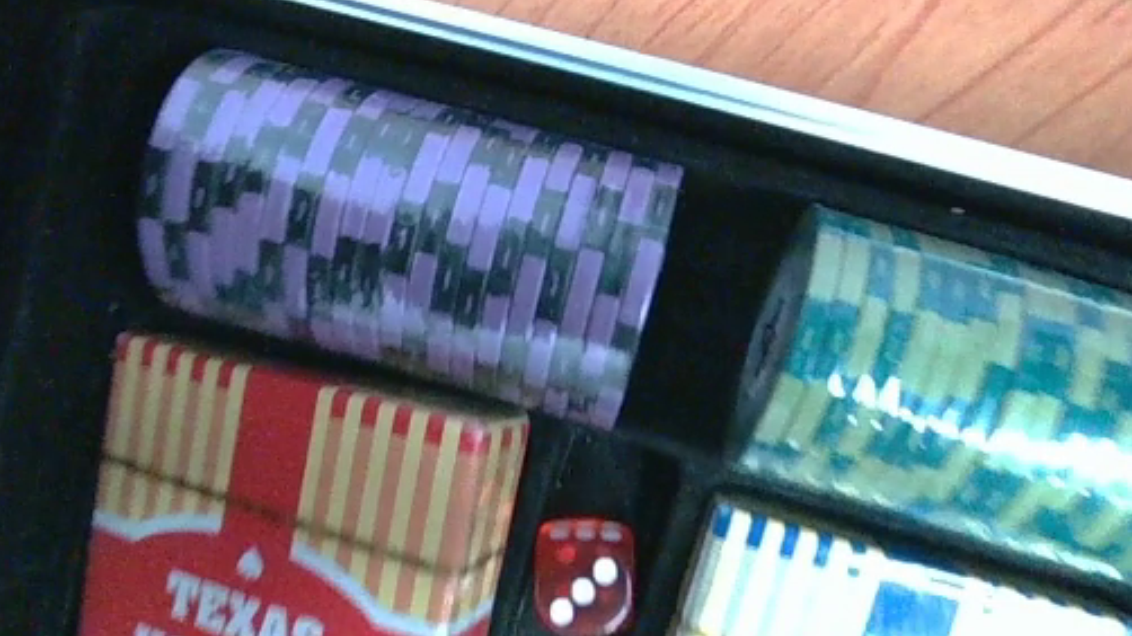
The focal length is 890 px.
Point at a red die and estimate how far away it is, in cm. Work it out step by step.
Position in the image: (585, 553)
Edge pixels: (535, 579), (632, 579)
Span in pixels = 632 - 535 = 97 px
Physical span ≈ 1.6 cm
Depth = focal length · physical span / span in pixels = 890 · 1.6 / 97 = 14.7 cm
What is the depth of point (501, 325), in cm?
11.6
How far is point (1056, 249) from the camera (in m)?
0.124
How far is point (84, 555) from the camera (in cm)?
14.6
